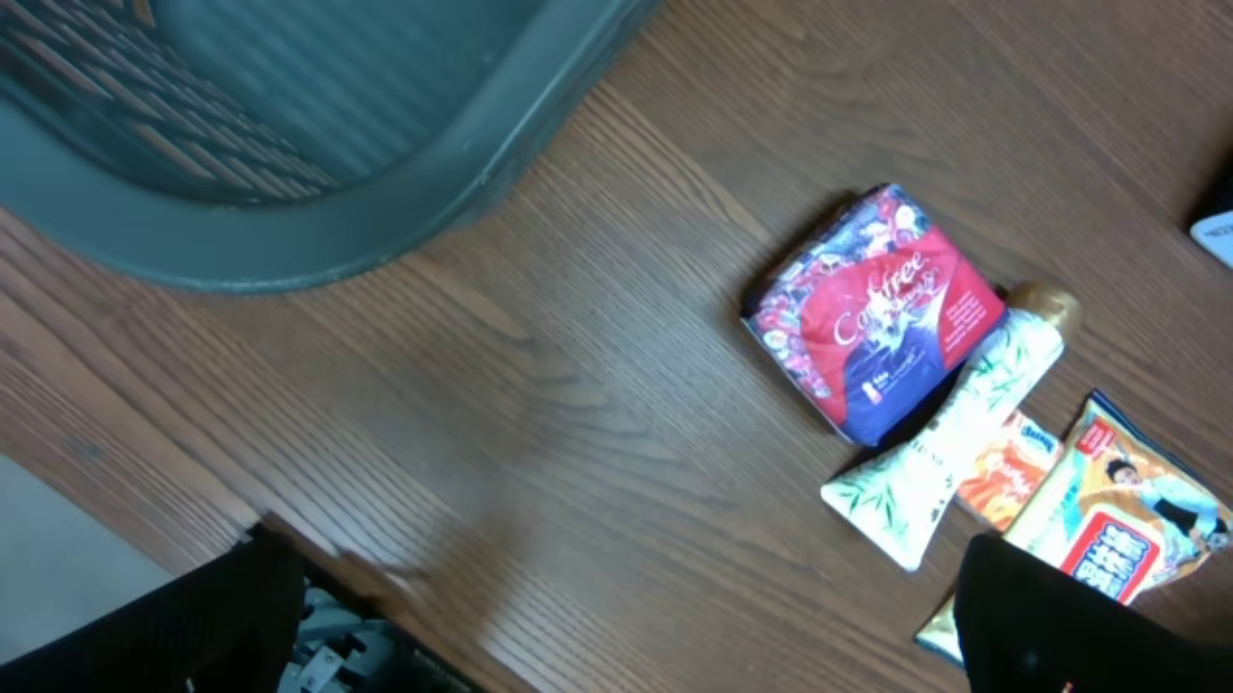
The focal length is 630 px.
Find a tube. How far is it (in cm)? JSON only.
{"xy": [892, 493], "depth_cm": 40.4}
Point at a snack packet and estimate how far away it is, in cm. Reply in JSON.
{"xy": [1016, 461], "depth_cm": 42.7}
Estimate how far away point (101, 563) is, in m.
0.386
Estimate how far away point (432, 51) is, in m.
0.401
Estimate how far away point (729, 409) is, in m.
0.433
